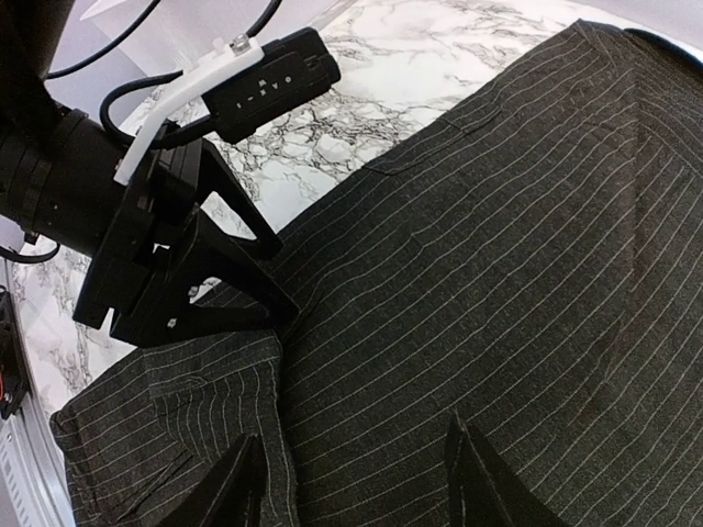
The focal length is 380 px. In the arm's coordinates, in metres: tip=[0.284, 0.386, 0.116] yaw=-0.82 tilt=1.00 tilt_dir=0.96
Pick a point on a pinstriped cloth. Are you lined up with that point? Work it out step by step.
Pinstriped cloth: pixel (499, 277)
Where the gripper would land, going straight down: (403, 450)
Gap right in the image ≈ 0.060 m
Gap up in the image ≈ 0.085 m
Image right, in the arm's axes = (cos(yaw), sin(yaw)) = (cos(-0.82), sin(-0.82)) = (0.682, -0.731)
Image up, in the arm's axes = (-sin(yaw), cos(yaw)) = (0.731, 0.682)
Move = gap right × image right + gap up × image up = 0.060 × (0.682, -0.731) + 0.085 × (0.731, 0.682) = (0.103, 0.014) m
Goal = tip + move = (0.284, 0.386) + (0.103, 0.014) = (0.387, 0.400) m
Distance to move = √(0.103² + 0.014²) = 0.104 m
Lined up (within 0.02 m)? 0.104 ≥ 0.02, so no
